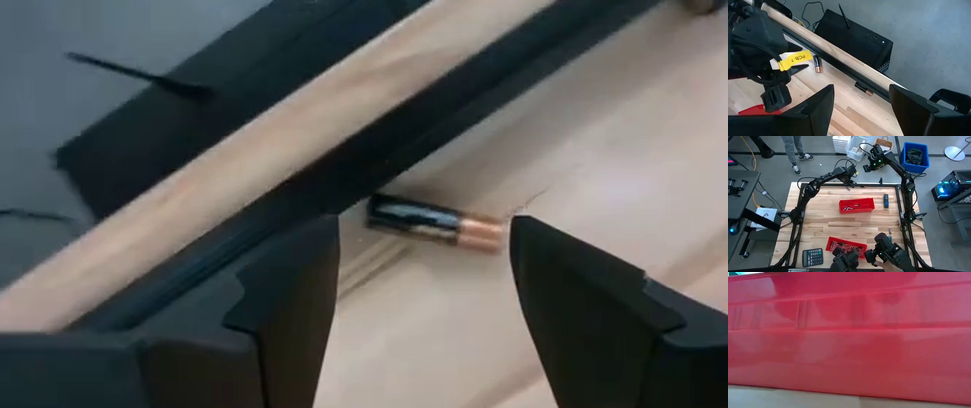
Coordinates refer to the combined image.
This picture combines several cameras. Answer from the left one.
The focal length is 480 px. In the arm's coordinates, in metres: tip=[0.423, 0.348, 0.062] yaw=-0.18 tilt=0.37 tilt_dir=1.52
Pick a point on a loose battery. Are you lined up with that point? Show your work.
Loose battery: pixel (433, 225)
Where the gripper would land: (425, 214)
Gap right in the picture ≈ 0.002 m
Gap up in the picture ≈ -0.004 m
Picture right, in the arm's axes = (cos(yaw), sin(yaw)) = (cos(-0.18), sin(-0.18)) = (0.984, -0.179)
Picture up, in the arm's axes = (-sin(yaw), cos(yaw)) = (0.179, 0.984)
Move = gap right · picture right + gap up · picture up = 0.002 · (0.984, -0.179) + (-0.004) · (0.179, 0.984) = (0.001, -0.004) m
New position = tip + move = (0.423, 0.348) + (0.001, -0.004) = (0.424, 0.344) m
Length of the move = √(0.001² + (-0.004)²) = 0.004 m
Lined up (within 0.02 m)? 0.004 < 0.02, so yes
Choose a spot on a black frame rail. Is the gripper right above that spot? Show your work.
Black frame rail: pixel (504, 81)
Where the gripper would land: (425, 214)
Gap right in the picture ≈ 0.025 m
Gap up in the picture ≈ 0.045 m
Picture right, in the arm's axes = (cos(yaw), sin(yaw)) = (cos(-0.18), sin(-0.18)) = (0.984, -0.179)
Picture up, in the arm's axes = (-sin(yaw), cos(yaw)) = (0.179, 0.984)
Move = gap right · picture right + gap up · picture up = 0.025 · (0.984, -0.179) + 0.045 · (0.179, 0.984) = (0.033, 0.040) m
New position = tip + move = (0.423, 0.348) + (0.033, 0.040) = (0.456, 0.388) m
Length of the move = √(0.033² + 0.040²) = 0.052 m
Lined up (within 0.02 m)? 0.052 ≥ 0.02, so no
